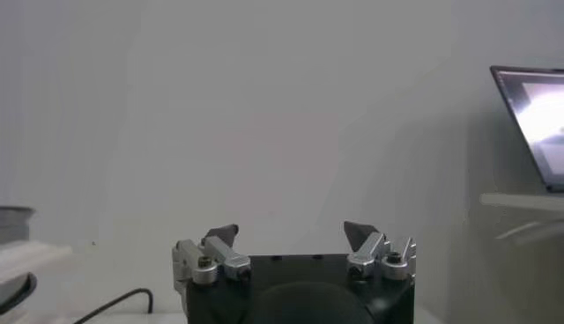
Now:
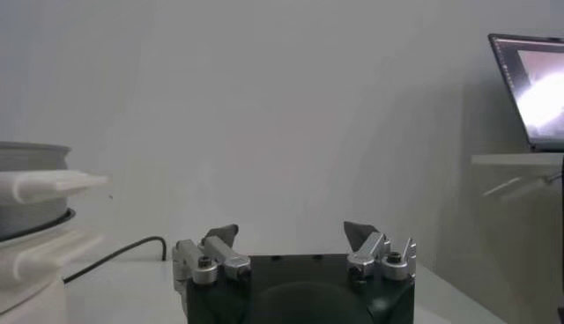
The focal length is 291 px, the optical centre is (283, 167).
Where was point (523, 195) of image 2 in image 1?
[541, 240]
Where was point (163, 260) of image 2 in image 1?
[149, 312]
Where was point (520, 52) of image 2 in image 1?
[524, 84]
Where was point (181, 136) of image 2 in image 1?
[171, 178]
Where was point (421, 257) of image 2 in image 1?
[430, 302]
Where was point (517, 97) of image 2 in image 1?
[526, 132]
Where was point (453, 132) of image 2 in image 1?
[459, 167]
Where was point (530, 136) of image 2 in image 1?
[545, 175]
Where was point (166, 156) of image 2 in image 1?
[156, 199]
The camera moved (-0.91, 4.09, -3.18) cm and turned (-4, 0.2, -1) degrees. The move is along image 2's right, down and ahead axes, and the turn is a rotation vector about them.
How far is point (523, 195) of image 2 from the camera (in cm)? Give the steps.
Same point in image 1: (541, 240)
Lens distortion: small
Without the rotation = (541, 240) rotated by (4, -0.2, 1) degrees = (534, 223)
Disparity in y = 223 - 195 = 28 px
Pixels from centre = 223 - 167 = 56 px
Depth = (focal length · move down - pixels from centre · move ahead) / disparity = (291 · 4.09 - 56 · (-3.18)) / 28 = (1190.19 - (-178.08)) / 28 = 1368.27 / 28 = 48.9 cm
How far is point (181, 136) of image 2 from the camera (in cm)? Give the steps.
Same point in image 1: (171, 178)
Lens distortion: small
Without the rotation = (171, 178) rotated by (4, -0.2, 1) degrees = (170, 156)
Disparity in y = 156 - 136 = 20 px
Pixels from centre = 156 - 167 = -11 px
Depth = (focal length · move down - pixels from centre · move ahead) / disparity = (291 · 4.09 - (-11) · (-3.18)) / 20 = (1190.19 - 34.98) / 20 = 1155.21 / 20 = 57.8 cm
